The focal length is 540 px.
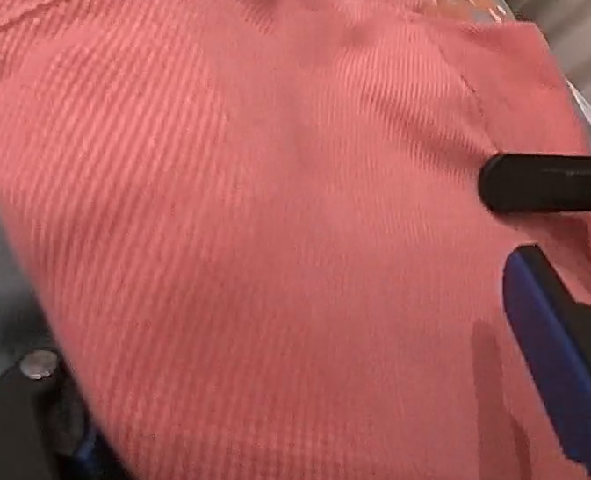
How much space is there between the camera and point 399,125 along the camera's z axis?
0.142m

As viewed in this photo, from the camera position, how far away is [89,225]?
0.244 feet

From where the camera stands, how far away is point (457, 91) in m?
0.160

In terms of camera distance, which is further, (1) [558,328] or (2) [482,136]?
(2) [482,136]

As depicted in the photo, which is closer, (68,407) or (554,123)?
(68,407)

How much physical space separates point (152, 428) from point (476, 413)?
0.073 meters

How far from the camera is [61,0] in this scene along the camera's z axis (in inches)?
3.19

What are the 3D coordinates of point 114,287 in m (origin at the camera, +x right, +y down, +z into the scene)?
(-0.026, 0.008, 0.075)

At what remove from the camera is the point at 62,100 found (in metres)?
0.077

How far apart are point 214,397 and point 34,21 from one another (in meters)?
0.067

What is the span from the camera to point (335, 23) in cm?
14.5

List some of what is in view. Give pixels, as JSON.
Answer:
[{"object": "folded pink ribbed garment", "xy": [261, 178]}]

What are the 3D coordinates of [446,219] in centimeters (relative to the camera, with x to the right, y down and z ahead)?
(4.0, -0.5, 13.9)

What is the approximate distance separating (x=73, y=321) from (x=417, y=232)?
8.4 cm

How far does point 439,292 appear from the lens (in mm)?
124

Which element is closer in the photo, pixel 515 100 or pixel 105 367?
pixel 105 367

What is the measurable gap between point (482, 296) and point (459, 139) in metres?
0.049

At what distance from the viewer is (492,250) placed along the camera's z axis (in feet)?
0.470
